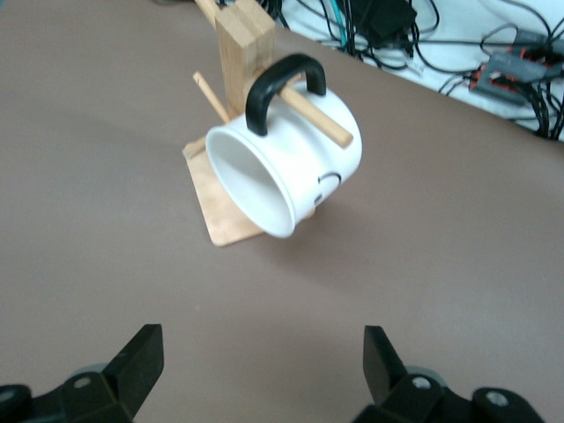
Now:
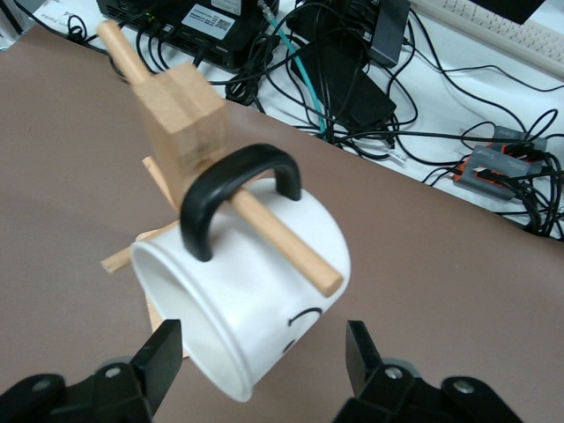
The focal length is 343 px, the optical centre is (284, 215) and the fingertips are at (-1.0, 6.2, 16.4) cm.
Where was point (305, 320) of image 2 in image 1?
[329, 182]
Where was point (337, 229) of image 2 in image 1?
[351, 118]
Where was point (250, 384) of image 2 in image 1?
[294, 220]
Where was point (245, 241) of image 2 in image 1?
[288, 124]
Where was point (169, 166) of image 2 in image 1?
[234, 72]
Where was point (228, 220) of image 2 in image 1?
[276, 111]
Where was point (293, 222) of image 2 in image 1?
[321, 106]
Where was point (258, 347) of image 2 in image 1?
[299, 194]
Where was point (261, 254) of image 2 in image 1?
[299, 132]
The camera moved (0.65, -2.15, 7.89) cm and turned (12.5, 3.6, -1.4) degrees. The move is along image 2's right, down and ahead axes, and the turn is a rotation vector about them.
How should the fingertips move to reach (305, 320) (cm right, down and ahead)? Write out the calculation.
In image 1: (329, 182)
Lens distortion: small
Without the rotation = (329, 182) rotated by (-12.5, -3.6, 1.4) degrees = (307, 258)
Disparity in y = 258 - 320 = -62 px
Pixels from centre = 258 - 215 = 43 px
Depth = (focal length * move down - pixels from centre * move ahead) / disparity = (343 * (-2.15) - 43 * 7.89) / (-62) = (-737.45 - 339.27) / (-62) = -1076.72 / (-62) = 17.4 cm
Right of the camera = (x - centre x) * depth / focal length = (305 - 284) * 17.4 / 343 = 1.1 cm
Down from the camera = (y - centre y) * depth / focal length = (320 - 215) * 17.4 / 343 = 5.3 cm
Offset = (right, down, depth) - fingertips = (1.1, 5.3, 17.4) - (-1.0, 6.2, 16.4) = (2.1, -0.9, 1.0) cm
If I closed now, would that point be between the fingertips? maybe
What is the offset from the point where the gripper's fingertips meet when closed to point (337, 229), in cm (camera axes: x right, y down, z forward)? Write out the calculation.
In image 1: (351, 118)
Lens distortion: small
Without the rotation = (351, 118) rotated by (-12.5, -3.6, 1.4) degrees = (328, 197)
Disparity in y = 197 - 229 = -32 px
Pixels from centre = 197 - 215 = -18 px
Depth = (focal length * move down - pixels from centre * move ahead) / disparity = (343 * (-2.15) - (-18) * 7.89) / (-32) = (-737.45 - (-142.02)) / (-32) = -595.43 / (-32) = 18.6 cm
Right of the camera = (x - centre x) * depth / focal length = (337 - 284) * 18.6 / 343 = 2.9 cm
Down from the camera = (y - centre y) * depth / focal length = (229 - 215) * 18.6 / 343 = 0.8 cm
Offset = (right, down, depth) - fingertips = (2.9, 0.8, 18.6) - (-1.0, 6.2, 16.4) = (3.9, -5.4, 2.2) cm
If I closed now, would that point be between the fingertips? no
